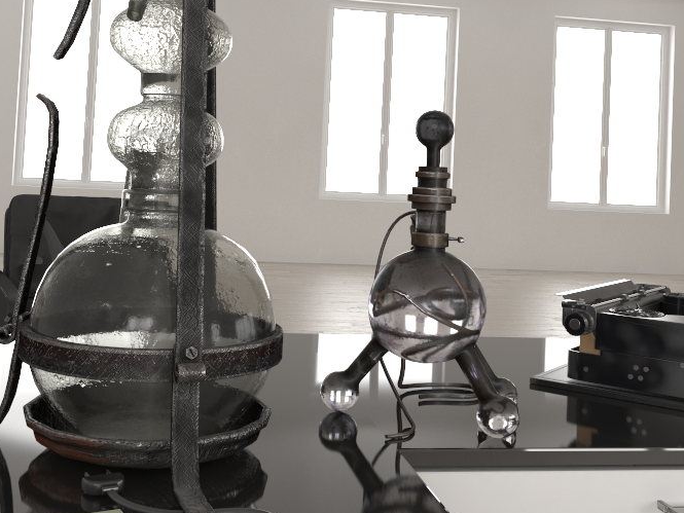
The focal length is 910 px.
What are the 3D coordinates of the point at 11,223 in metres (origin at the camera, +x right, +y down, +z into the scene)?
(-1.59, -0.16, 4.37)

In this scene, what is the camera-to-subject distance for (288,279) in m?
9.85

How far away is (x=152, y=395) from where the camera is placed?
71 cm

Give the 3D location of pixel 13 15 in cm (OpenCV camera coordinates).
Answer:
(-402, -293, 1077)

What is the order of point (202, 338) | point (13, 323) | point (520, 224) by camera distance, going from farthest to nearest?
point (520, 224) > point (13, 323) > point (202, 338)

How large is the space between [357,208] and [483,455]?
11.0 meters

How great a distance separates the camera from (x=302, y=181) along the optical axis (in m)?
11.7

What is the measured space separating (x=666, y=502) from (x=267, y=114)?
10.9m

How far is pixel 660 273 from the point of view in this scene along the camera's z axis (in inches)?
501

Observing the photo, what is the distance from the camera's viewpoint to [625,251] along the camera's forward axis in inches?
496

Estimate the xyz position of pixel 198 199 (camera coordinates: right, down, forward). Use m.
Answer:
(-0.11, -0.04, 0.70)

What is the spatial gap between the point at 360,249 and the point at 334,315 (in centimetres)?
443

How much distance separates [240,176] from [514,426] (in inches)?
424

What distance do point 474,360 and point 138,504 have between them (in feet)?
1.22

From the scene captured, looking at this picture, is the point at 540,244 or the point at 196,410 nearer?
the point at 196,410

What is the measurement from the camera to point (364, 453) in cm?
82

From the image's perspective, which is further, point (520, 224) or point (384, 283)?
point (520, 224)

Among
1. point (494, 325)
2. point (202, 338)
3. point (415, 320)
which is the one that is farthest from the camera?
point (494, 325)

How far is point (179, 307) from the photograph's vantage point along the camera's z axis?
0.69 metres

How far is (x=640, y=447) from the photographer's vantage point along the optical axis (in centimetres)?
89

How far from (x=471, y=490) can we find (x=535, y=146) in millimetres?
11750

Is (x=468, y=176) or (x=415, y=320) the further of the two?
(x=468, y=176)

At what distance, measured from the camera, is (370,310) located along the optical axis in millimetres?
919
